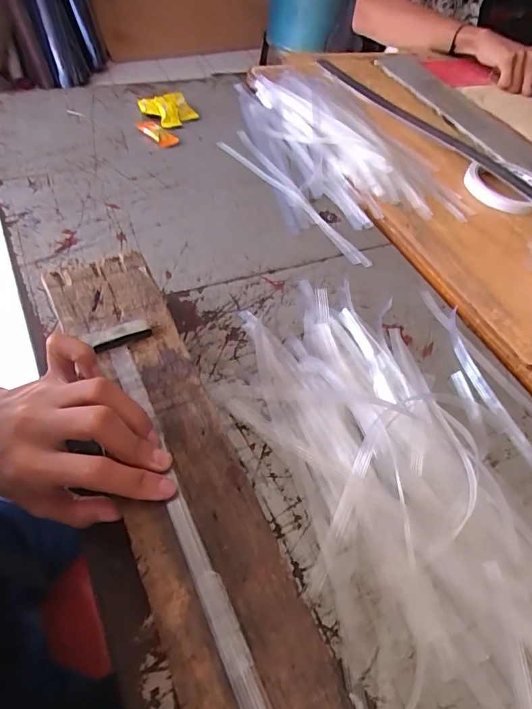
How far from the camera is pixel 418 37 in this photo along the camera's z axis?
808 mm

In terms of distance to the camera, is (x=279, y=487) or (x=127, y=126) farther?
(x=127, y=126)

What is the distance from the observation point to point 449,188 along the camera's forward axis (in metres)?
0.543

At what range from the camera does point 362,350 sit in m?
0.381

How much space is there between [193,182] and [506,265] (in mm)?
334

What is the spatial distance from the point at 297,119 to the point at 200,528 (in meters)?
0.515

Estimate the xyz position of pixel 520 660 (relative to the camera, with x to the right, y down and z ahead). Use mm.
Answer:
(140, 168, 257)

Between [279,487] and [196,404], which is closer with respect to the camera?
[196,404]

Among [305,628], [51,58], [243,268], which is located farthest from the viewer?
[51,58]

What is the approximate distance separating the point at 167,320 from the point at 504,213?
41.5 centimetres

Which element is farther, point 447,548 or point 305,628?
point 447,548

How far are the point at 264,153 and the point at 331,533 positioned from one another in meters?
0.439

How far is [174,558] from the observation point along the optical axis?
9.03 inches

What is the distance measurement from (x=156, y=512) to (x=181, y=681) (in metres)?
0.074

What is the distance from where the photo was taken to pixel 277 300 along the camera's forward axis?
40.9 cm

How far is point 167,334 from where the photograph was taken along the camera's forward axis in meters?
0.307

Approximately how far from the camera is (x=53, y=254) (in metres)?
0.408

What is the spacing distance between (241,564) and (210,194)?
378mm

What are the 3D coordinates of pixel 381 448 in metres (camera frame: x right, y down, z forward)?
(0.077, 0.062, 0.311)

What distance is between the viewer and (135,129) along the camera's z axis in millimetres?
538

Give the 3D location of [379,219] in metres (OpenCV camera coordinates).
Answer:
(0.119, -0.143, 0.493)

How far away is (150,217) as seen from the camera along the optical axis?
452mm

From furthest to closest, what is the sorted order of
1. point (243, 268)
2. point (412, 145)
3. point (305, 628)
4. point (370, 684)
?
point (412, 145) → point (243, 268) → point (370, 684) → point (305, 628)
